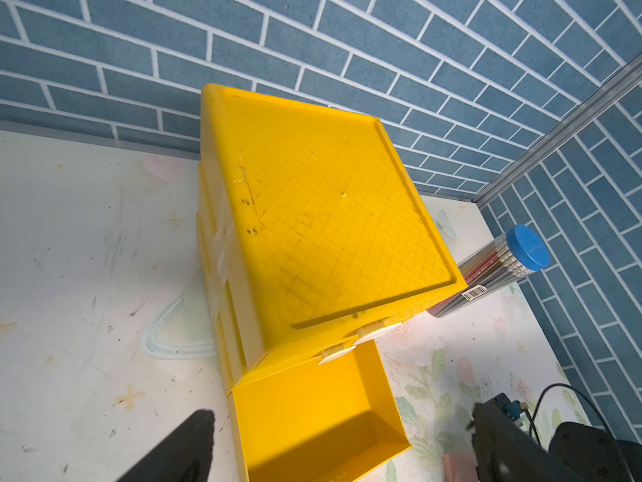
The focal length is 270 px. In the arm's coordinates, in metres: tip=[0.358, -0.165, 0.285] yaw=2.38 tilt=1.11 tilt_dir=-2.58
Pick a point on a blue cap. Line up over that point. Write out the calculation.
Blue cap: at (524, 242)
Spot straight below the gripper: (238, 434)
Offset right in the picture ≈ 0.318 m
Offset up in the picture ≈ 0.216 m
Picture right, in the arm's axes = (cos(yaw), sin(yaw)) = (cos(2.38), sin(2.38)) = (-0.724, 0.690)
Picture up, in the arm's axes = (-sin(yaw), cos(yaw)) = (-0.690, -0.724)
Move = offset right × picture right + offset up × picture up = 0.318 × (-0.724, 0.690) + 0.216 × (-0.690, -0.724) = (-0.379, 0.063) m
Goal = tip + move = (0.358, -0.165) + (-0.379, 0.063) = (-0.021, -0.102) m
Length of the move = √((-0.379)² + 0.063²) = 0.384 m
Already lined up (within 0.02 m)? 0.384 ≥ 0.02, so no
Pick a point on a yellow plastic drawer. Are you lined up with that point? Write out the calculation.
Yellow plastic drawer: at (331, 256)
Spot straight below the gripper: (238, 434)
Offset right in the picture ≈ 0.017 m
Offset up in the picture ≈ 0.098 m
Picture right, in the arm's axes = (cos(yaw), sin(yaw)) = (cos(2.38), sin(2.38)) = (-0.724, 0.690)
Picture up, in the arm's axes = (-sin(yaw), cos(yaw)) = (-0.690, -0.724)
Move = offset right × picture right + offset up × picture up = 0.017 × (-0.724, 0.690) + 0.098 × (-0.690, -0.724) = (-0.080, -0.059) m
Goal = tip + move = (0.358, -0.165) + (-0.080, -0.059) = (0.278, -0.224) m
Length of the move = √((-0.080)² + (-0.059)²) = 0.099 m
Lined up (within 0.02 m)? 0.099 ≥ 0.02, so no
